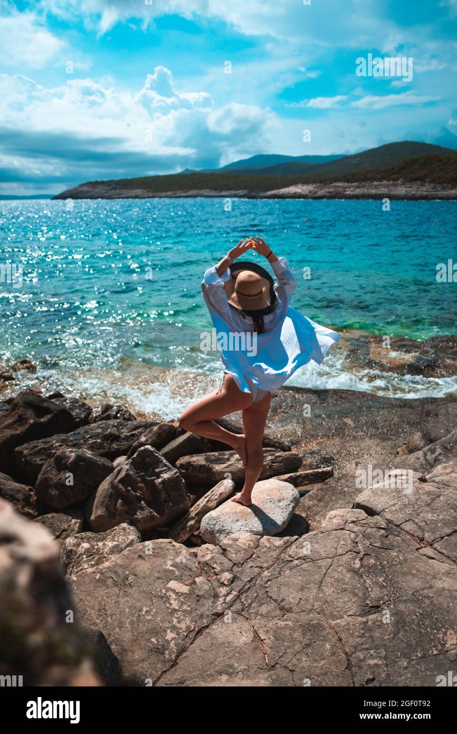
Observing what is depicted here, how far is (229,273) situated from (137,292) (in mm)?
16146

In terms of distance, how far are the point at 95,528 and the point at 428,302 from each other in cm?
1420

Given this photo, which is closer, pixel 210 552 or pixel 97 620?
pixel 97 620

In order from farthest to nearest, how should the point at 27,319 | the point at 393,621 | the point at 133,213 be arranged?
1. the point at 133,213
2. the point at 27,319
3. the point at 393,621

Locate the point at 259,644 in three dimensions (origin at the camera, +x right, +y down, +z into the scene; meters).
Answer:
(0.18, 1.65, 2.89)

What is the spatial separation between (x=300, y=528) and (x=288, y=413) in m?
3.87

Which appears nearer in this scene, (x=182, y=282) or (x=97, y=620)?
(x=97, y=620)

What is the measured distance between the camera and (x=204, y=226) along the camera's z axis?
4972 cm

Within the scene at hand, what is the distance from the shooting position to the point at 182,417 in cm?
443

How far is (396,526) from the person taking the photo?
155 inches

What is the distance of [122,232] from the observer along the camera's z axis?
160 ft

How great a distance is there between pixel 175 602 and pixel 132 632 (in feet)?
1.12

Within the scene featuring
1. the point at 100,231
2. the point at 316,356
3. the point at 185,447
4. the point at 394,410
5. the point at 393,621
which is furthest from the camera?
the point at 100,231

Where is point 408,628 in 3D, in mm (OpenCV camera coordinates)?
(1084, 1574, 2934)

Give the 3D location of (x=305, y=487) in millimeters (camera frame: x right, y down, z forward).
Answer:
(920, 1445, 5828)

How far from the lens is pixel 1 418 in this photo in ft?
23.9

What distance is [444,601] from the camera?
10.2ft

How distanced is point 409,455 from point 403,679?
12.5 feet

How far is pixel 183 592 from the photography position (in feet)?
11.0

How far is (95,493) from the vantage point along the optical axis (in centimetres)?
530

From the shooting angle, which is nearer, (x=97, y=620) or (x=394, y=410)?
(x=97, y=620)

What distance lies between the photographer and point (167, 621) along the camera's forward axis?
10.2 feet

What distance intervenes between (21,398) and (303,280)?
606 inches
